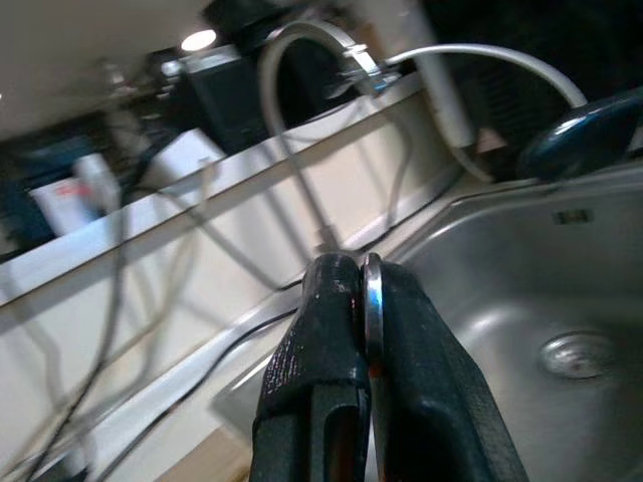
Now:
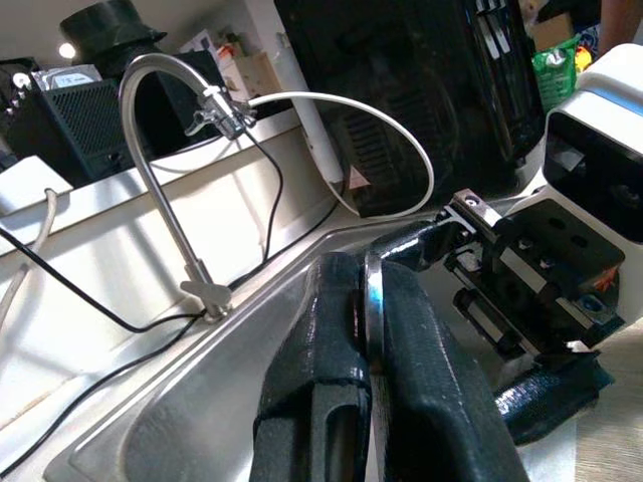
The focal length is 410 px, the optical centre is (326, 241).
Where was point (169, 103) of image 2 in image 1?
[298, 75]
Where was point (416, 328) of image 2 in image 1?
on the gripper
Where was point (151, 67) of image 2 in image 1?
[295, 35]
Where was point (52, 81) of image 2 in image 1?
[199, 64]
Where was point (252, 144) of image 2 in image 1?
[376, 110]
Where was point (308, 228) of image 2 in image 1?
[432, 196]
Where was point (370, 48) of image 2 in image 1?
out of view
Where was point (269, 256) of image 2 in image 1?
[394, 224]
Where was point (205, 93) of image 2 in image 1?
[345, 55]
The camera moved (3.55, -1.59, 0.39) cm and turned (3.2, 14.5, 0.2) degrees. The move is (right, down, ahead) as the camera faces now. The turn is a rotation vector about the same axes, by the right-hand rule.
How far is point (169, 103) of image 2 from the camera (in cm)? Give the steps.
In image 1: (298, 75)
Lens distortion: small
With the camera's turn undone = (298, 75) rotated by (-3.2, -14.5, -0.2) degrees = (191, 94)
Disparity in x = 191 − 169 = 22 px
Pixels from centre = 191 − 326 = -135 px
Depth = (focal length × move right − pixels from centre × move ahead) / disparity = (410 × 3.55 − (-135) × 0.39) / 22 = (1455.5 − (-52.65)) / 22 = 1508.15 / 22 = 68.6 cm
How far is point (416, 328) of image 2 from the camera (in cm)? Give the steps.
In image 1: it moves with the camera, so can't triangulate
Depth ≈ 7.0 cm
